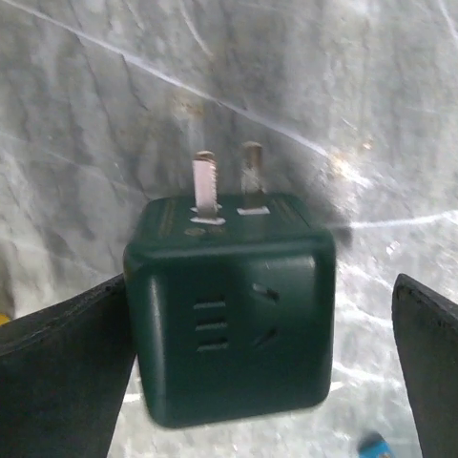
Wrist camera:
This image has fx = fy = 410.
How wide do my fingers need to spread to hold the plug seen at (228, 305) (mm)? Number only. 54
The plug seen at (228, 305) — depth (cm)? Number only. 10.7
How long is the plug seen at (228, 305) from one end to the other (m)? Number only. 0.088
